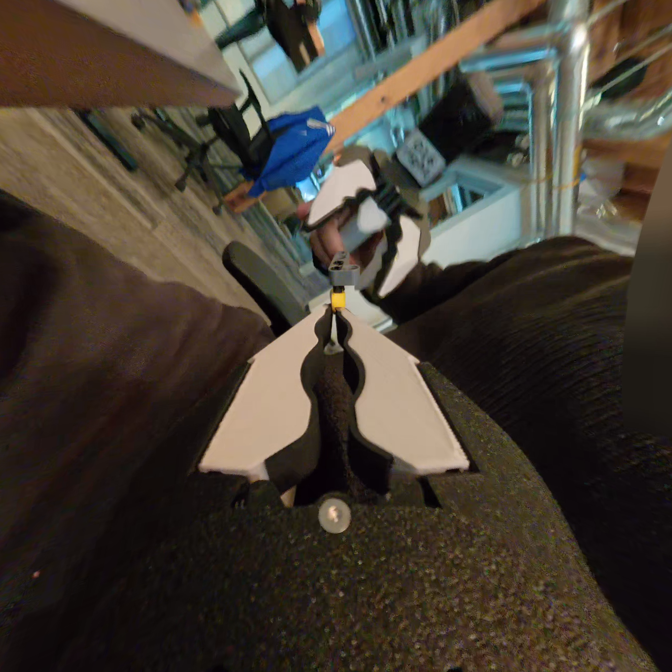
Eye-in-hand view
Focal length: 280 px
Taking depth into account, what's the distance between pixel 3,327 and pixel 371,161? A rough figure will do. Write numbers in words.
twenty-five centimetres

Estimate the real-world distance between pixel 630,157 and pixel 75,79. A rough figure will do. Write numbers in words.
three hundred thirty centimetres

For this image, determine the depth of pixel 371,161. A rough figure will do. Write numbers in words.
twenty-four centimetres

Depth to pixel 482,418, please. A rough figure will do. Write numbers in words.
eight centimetres

Given pixel 667,665 and pixel 75,79, return the one farther from the camera.
pixel 667,665

